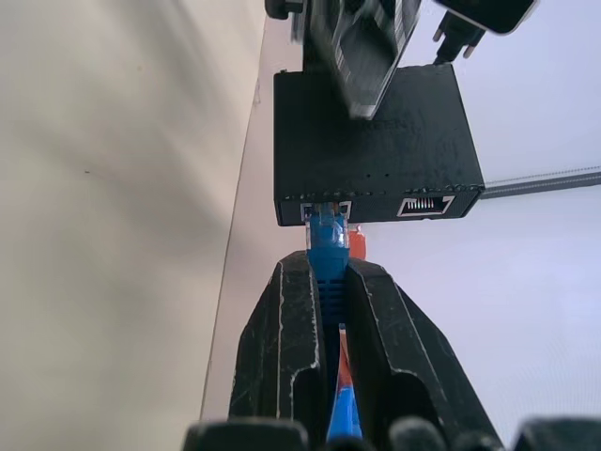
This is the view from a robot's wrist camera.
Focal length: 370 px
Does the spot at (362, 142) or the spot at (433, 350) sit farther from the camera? In this photo, of the spot at (362, 142) and the spot at (433, 350), the more distant one is the spot at (362, 142).
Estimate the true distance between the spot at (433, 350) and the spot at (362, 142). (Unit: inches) In the real scene, the spot at (433, 350) and the spot at (362, 142) are separated by 2 in, point to point.
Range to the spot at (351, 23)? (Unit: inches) In camera coordinates, the spot at (351, 23) has a depth of 4 in.
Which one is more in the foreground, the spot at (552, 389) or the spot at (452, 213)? Between the spot at (552, 389) and the spot at (452, 213), the one that comes first in depth is the spot at (452, 213).
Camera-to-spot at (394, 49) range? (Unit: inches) The camera is separated from the spot at (394, 49) by 4 in.
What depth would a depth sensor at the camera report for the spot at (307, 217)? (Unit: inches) By my estimate, the spot at (307, 217) is 4 in from the camera.
